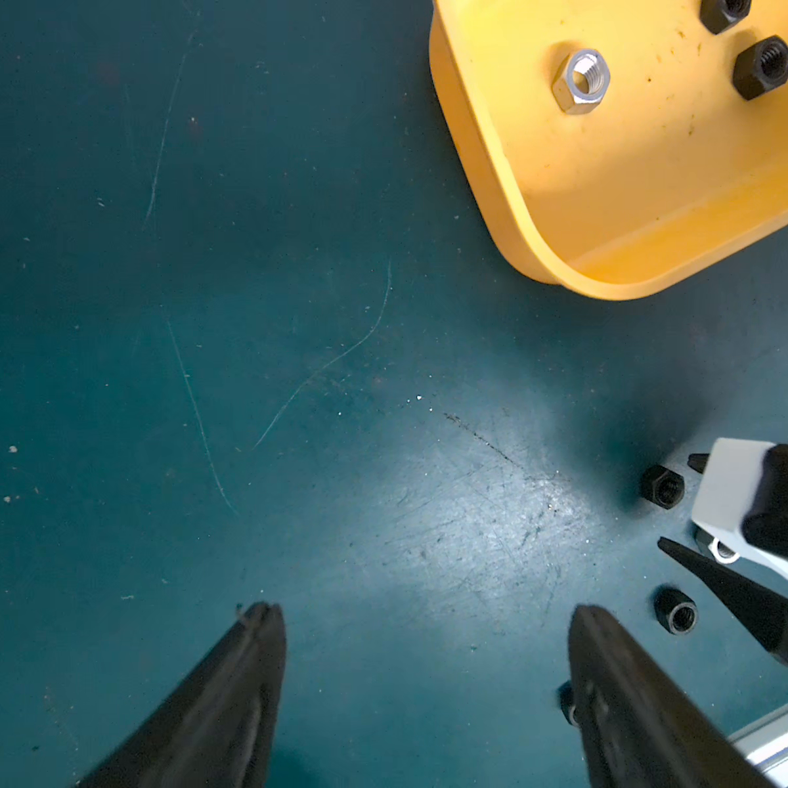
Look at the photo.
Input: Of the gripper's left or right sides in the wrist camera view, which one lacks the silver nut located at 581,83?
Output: left
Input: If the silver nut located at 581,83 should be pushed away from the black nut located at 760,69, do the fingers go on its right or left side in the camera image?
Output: right
